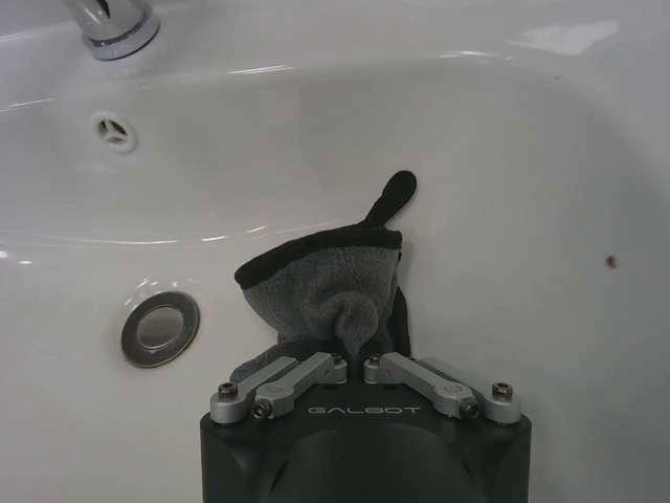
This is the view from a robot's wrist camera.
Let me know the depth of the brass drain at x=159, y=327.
29.8 cm
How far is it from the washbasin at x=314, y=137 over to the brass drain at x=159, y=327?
17.7 cm
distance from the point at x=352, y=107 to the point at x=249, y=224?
11.4 cm
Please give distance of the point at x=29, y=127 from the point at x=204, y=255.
14.2 cm
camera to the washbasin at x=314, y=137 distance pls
24.8 cm
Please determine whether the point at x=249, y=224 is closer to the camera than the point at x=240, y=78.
No
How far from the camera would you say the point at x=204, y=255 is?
30.9 cm
